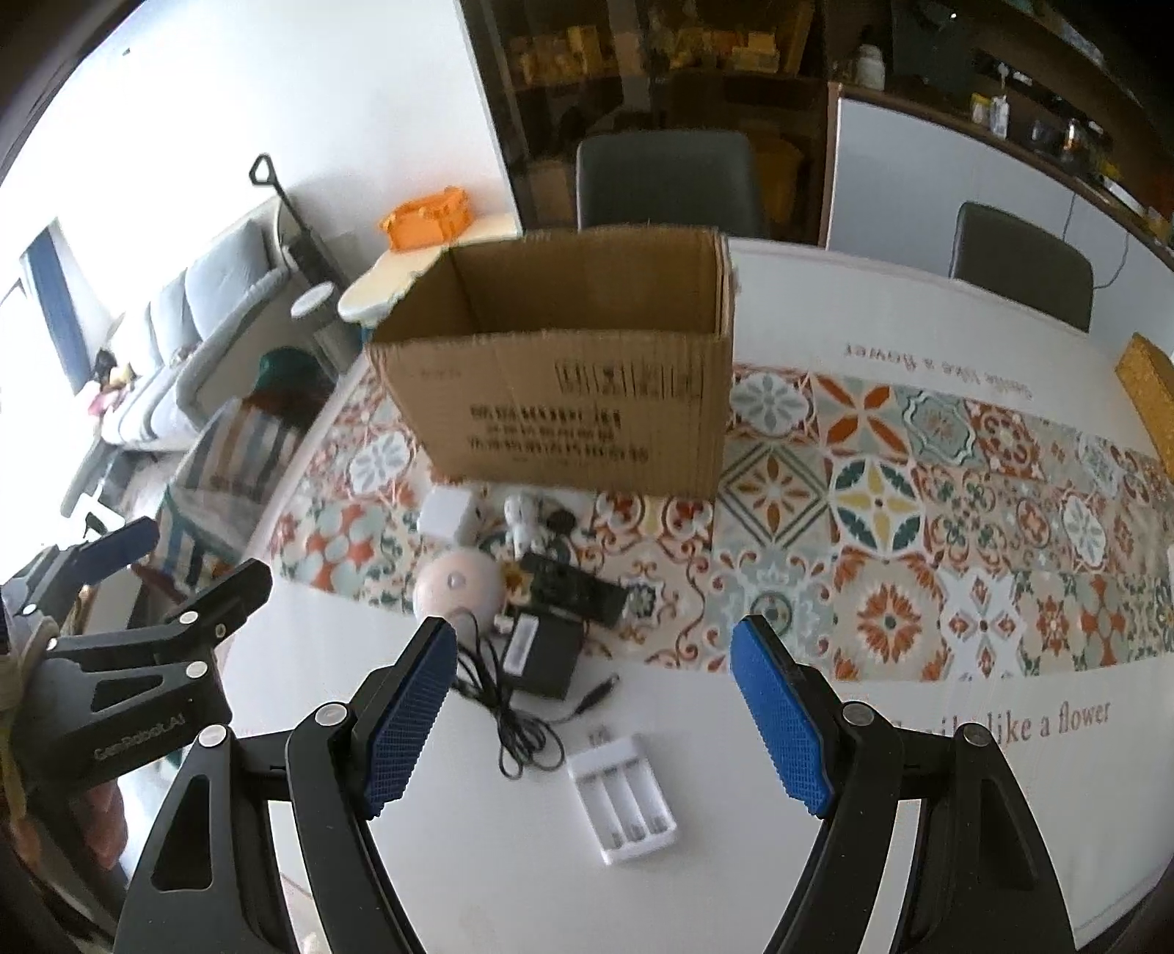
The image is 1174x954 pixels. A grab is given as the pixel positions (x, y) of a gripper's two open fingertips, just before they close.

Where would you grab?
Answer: [[594, 736], [655, 860]]

